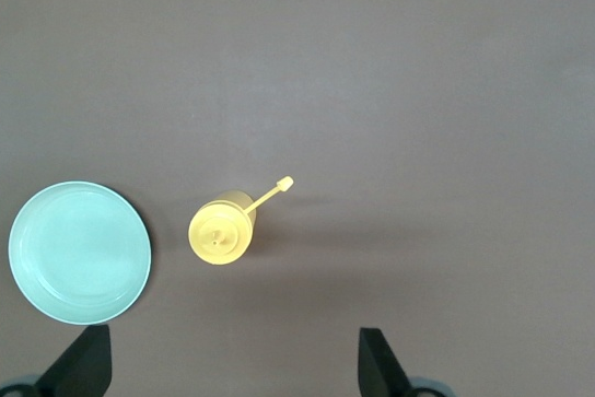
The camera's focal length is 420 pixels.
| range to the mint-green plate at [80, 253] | 59.2 cm |
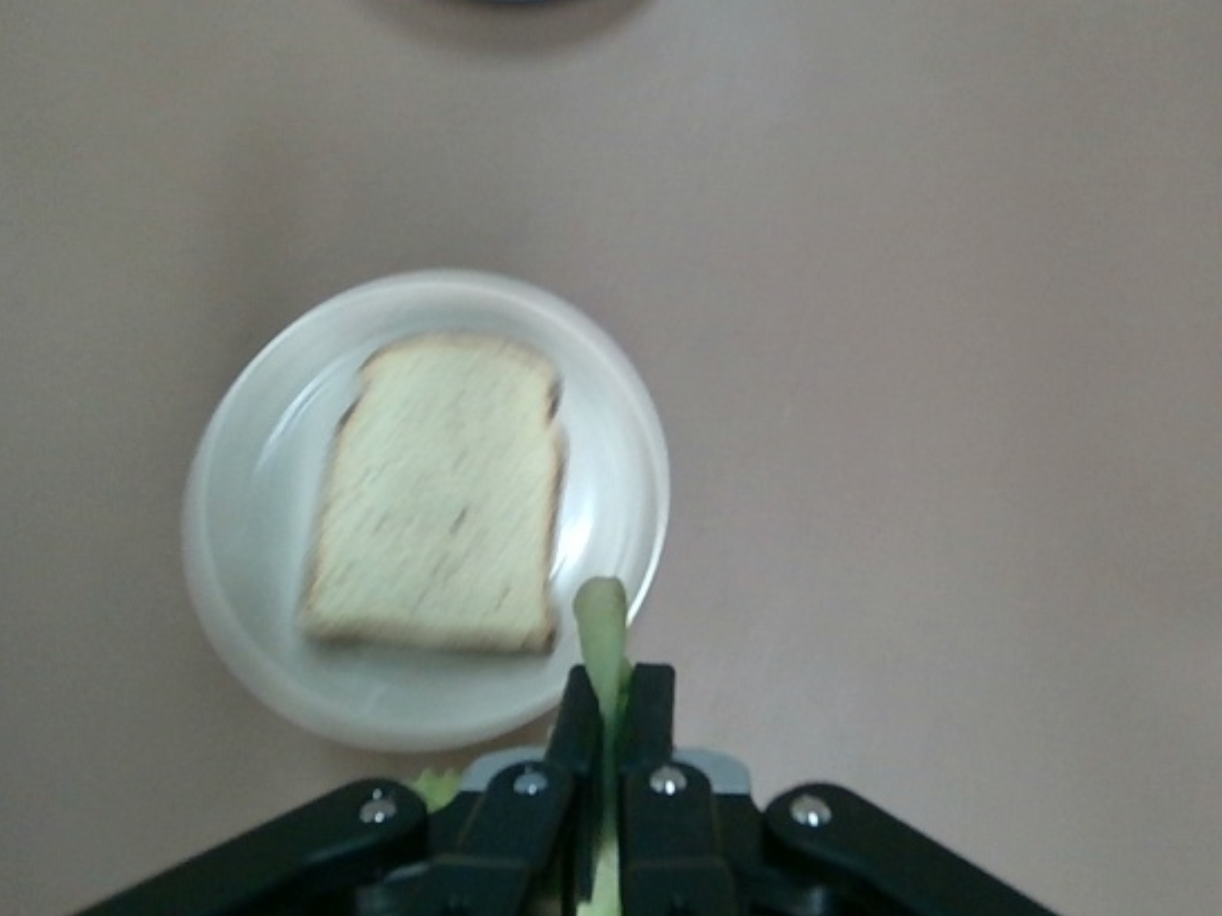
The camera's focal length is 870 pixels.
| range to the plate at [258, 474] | 37.0 cm |
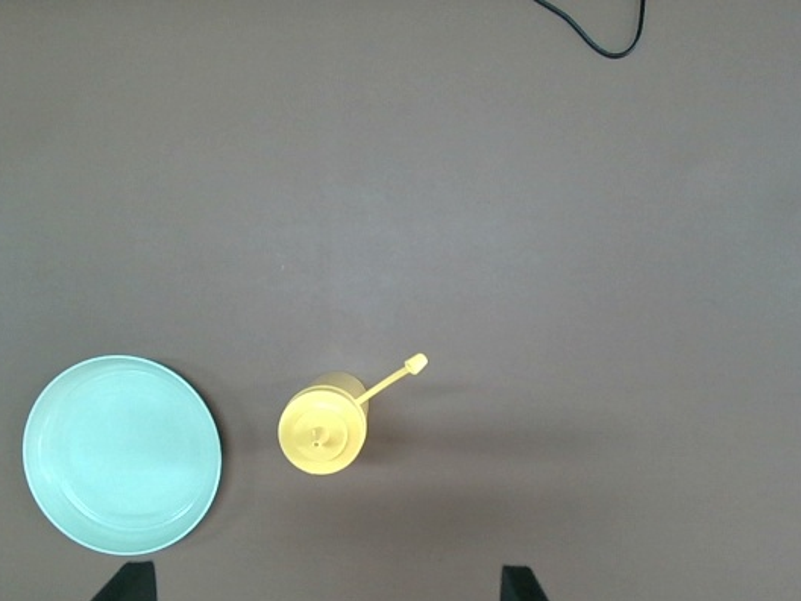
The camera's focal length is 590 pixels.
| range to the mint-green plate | 58.9 cm |
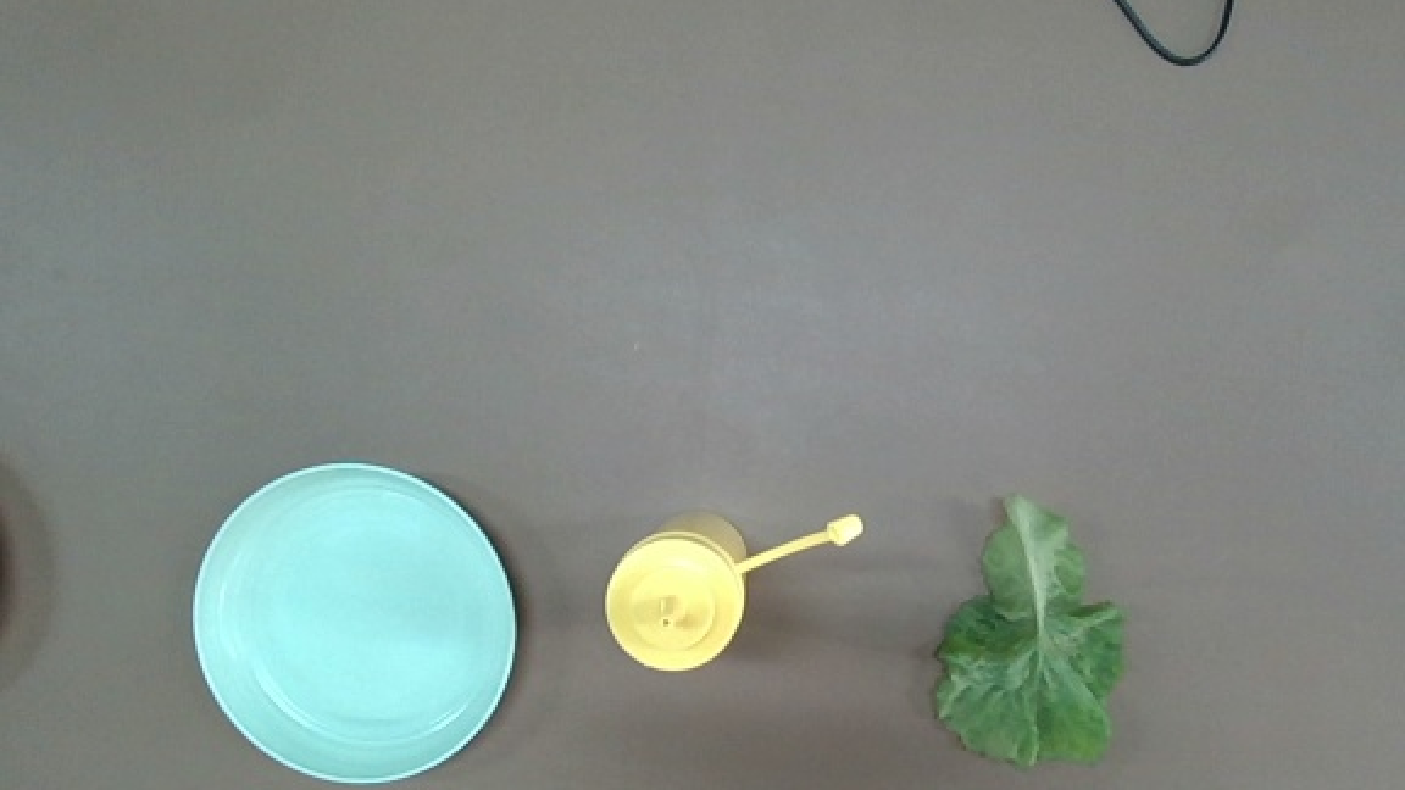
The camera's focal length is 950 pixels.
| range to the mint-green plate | 59.2 cm |
